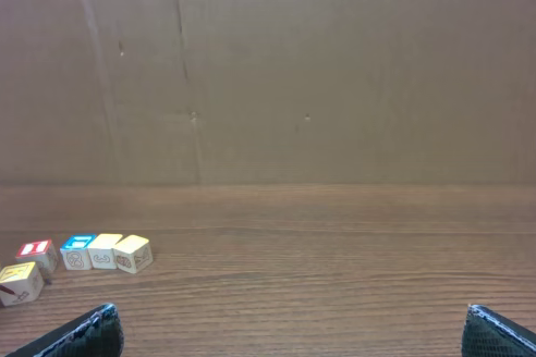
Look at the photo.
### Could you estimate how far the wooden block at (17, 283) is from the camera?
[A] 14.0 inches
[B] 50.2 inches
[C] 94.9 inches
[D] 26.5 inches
[A]

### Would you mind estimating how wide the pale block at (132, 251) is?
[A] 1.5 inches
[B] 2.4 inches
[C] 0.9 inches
[A]

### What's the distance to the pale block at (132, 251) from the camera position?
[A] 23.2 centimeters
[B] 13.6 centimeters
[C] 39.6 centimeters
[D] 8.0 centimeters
[C]

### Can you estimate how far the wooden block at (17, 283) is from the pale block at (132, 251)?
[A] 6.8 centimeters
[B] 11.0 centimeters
[B]

